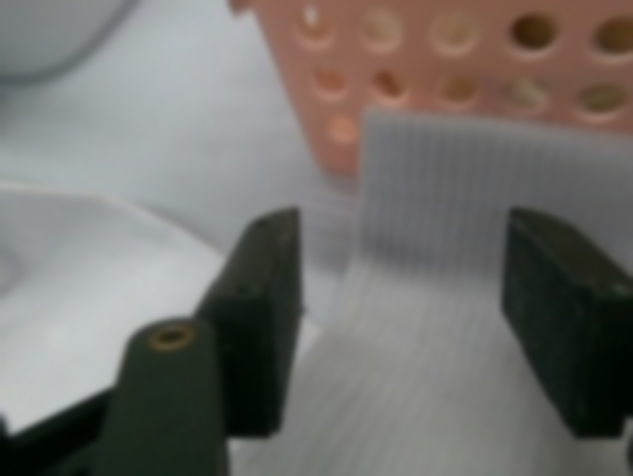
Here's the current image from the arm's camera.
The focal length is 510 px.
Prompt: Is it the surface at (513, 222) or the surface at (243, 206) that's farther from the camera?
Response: The surface at (243, 206)

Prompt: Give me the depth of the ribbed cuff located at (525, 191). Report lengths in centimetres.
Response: 9.7 centimetres

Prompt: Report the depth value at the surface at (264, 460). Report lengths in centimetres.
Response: 11.2 centimetres

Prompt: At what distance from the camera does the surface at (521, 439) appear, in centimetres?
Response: 10.4 centimetres

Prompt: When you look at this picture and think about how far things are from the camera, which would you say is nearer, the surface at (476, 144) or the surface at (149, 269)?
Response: The surface at (476, 144)

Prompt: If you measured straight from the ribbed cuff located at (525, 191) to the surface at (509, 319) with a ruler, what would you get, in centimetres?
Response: 2.5 centimetres

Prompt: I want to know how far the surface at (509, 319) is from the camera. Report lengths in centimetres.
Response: 9.3 centimetres

